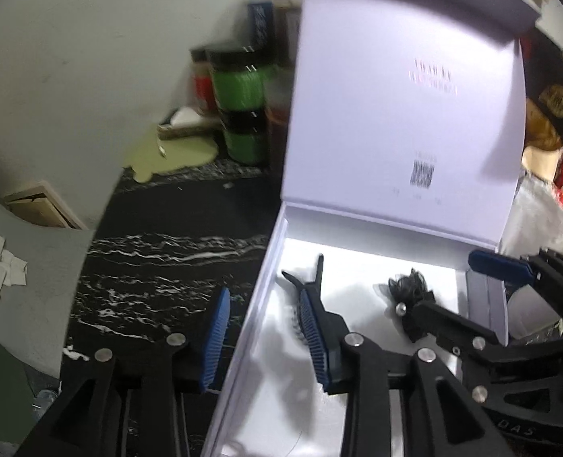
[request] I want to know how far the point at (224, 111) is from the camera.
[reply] About 260 millimetres
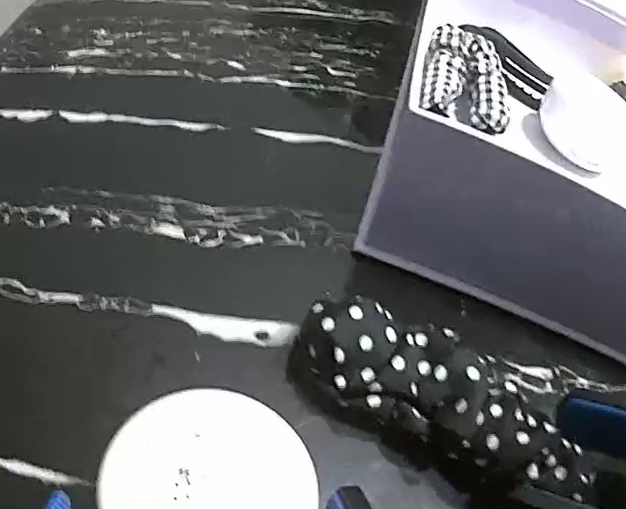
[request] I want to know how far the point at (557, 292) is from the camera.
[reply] About 171 millimetres
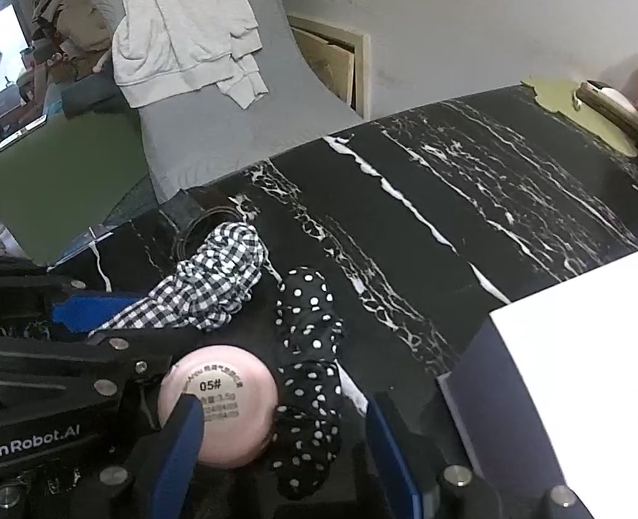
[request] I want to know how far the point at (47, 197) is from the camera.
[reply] About 781 millimetres
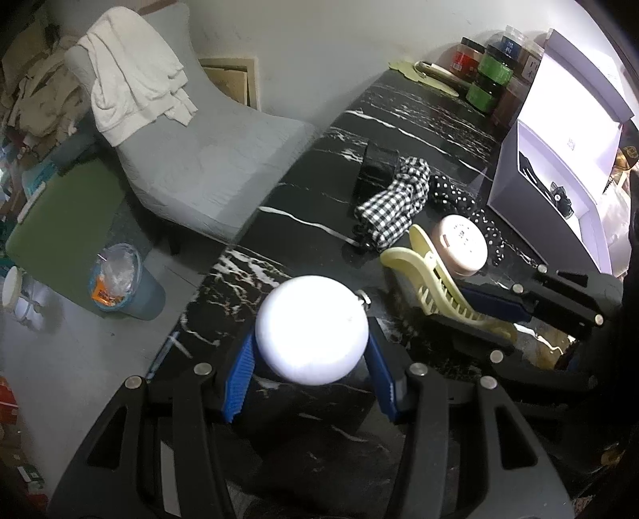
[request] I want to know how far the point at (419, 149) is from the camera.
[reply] About 244 millimetres
